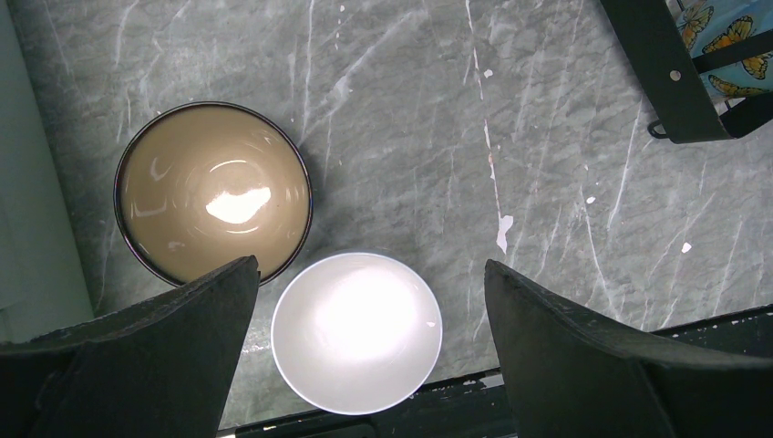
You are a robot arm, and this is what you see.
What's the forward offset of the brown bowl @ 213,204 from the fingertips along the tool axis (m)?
0.116 m.
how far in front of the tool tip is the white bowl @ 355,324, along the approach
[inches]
2.2 in.
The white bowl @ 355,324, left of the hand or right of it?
Left.
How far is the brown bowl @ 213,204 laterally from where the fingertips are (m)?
Left by 0.125 m.
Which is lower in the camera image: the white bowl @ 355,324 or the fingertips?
The white bowl @ 355,324.
